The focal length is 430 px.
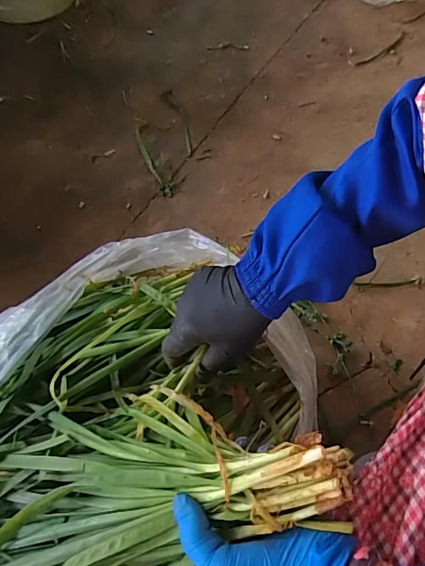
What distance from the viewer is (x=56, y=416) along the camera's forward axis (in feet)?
1.312

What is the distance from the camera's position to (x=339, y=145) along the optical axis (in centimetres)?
99.5

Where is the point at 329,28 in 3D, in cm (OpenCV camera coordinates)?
(33.1, -71.5, 114.4)

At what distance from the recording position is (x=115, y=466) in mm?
338

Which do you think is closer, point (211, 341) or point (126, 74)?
point (211, 341)

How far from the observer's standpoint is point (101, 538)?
32.2 centimetres

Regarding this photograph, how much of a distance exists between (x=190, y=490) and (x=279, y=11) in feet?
4.233

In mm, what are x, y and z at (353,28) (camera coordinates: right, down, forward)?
(398, -720, 1144)

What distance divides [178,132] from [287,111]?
273mm

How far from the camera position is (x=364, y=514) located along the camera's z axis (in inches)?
12.24

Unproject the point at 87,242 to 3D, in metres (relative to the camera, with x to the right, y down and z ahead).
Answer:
(-0.260, -0.089, 0.928)

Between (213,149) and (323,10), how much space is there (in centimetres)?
60.1

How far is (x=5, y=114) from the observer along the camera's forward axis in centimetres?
108.9

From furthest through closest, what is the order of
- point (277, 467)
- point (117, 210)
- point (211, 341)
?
point (117, 210)
point (211, 341)
point (277, 467)

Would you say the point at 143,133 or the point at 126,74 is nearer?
the point at 143,133

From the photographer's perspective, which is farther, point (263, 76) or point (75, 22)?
point (75, 22)

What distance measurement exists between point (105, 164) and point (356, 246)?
806 millimetres

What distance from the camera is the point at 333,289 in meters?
0.339

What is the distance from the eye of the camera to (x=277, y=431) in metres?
0.420

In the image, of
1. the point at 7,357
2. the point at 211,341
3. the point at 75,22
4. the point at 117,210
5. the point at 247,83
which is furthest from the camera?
the point at 75,22

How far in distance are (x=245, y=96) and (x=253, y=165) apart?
223 millimetres

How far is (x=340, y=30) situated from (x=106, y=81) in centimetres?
66.1

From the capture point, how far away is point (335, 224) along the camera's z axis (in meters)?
0.323
